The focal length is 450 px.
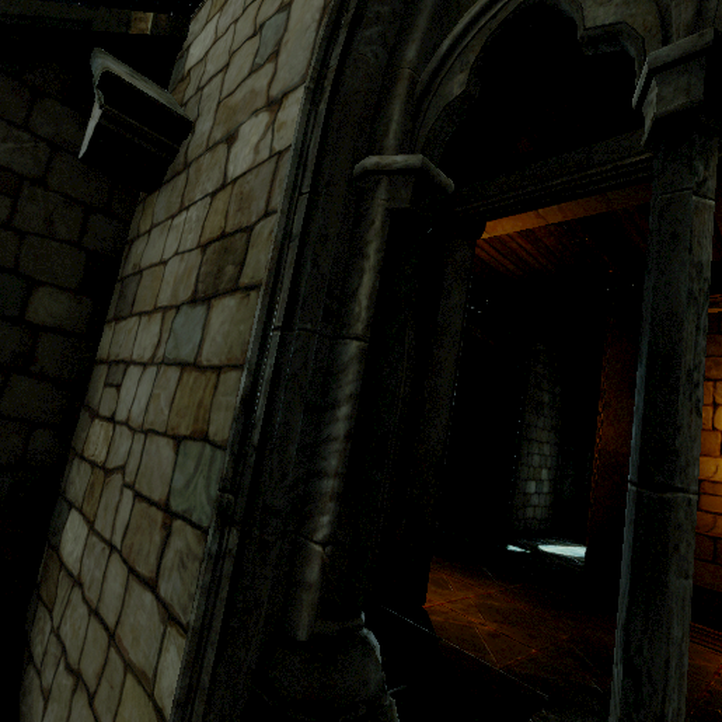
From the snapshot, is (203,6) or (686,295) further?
(203,6)

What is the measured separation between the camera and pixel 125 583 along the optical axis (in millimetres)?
2289

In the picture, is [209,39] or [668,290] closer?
[668,290]

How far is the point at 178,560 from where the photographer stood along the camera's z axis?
1.95 meters

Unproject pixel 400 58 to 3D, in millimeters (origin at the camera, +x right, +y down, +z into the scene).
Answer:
(168, -1300, 1944)

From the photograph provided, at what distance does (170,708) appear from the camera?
1.72 m

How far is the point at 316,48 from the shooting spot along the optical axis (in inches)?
80.0

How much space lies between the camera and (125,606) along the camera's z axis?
7.33 ft

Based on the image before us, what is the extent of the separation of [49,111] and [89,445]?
262cm

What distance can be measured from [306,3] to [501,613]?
632 centimetres

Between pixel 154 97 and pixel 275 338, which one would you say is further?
pixel 154 97

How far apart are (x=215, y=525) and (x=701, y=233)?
70.2 inches

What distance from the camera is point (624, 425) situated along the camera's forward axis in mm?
6791

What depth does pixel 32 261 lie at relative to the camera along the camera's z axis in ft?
11.3

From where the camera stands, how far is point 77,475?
332 cm

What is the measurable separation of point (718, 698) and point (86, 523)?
582cm

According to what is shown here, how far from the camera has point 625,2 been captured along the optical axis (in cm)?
139

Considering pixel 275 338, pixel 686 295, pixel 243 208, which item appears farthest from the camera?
pixel 243 208

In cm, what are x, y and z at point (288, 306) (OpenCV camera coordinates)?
(-30, -22, 181)

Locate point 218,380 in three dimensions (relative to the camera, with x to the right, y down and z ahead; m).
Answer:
(-0.67, 0.09, 2.10)

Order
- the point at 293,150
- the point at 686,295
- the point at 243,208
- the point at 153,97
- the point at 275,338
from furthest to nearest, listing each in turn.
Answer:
the point at 153,97 → the point at 243,208 → the point at 293,150 → the point at 275,338 → the point at 686,295

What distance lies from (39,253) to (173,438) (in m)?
2.31

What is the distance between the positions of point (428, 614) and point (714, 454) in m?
4.59
